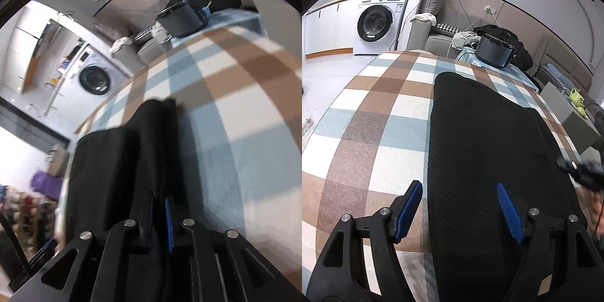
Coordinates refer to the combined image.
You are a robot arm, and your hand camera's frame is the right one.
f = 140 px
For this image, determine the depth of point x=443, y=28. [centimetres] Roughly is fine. 119 cm.
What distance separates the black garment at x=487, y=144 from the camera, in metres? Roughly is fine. 0.22 m.
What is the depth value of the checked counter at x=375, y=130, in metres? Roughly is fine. 0.20 m.
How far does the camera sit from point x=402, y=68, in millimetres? 338 mm.
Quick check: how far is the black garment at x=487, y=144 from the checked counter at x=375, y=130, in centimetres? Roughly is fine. 18 cm.
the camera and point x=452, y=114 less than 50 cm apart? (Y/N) Y.
